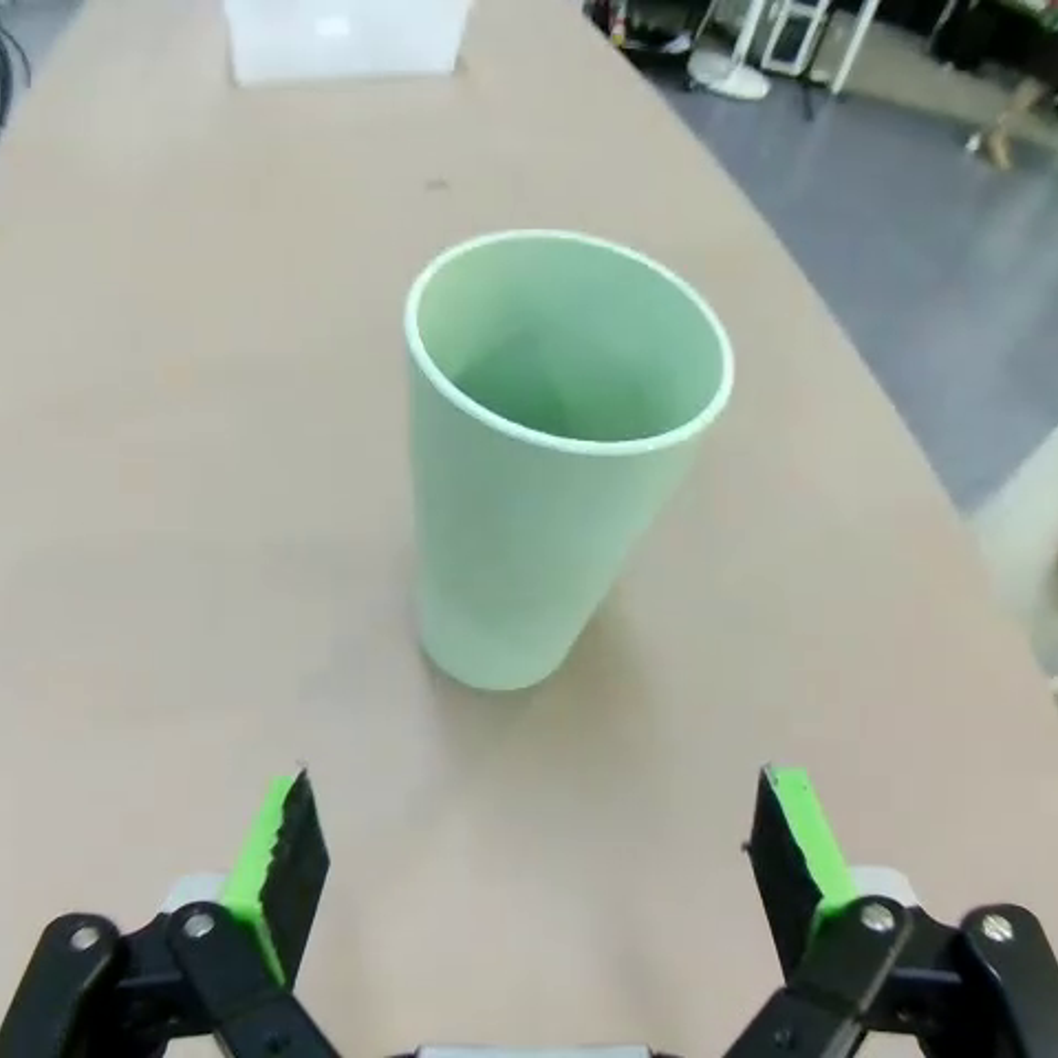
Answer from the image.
Question: What's the grasp width for the mint cup at (569, 364)?
Answer: 78 millimeters

Question: What depth does the camera see the mint cup at (569, 364) at?
Answer: 260 millimeters

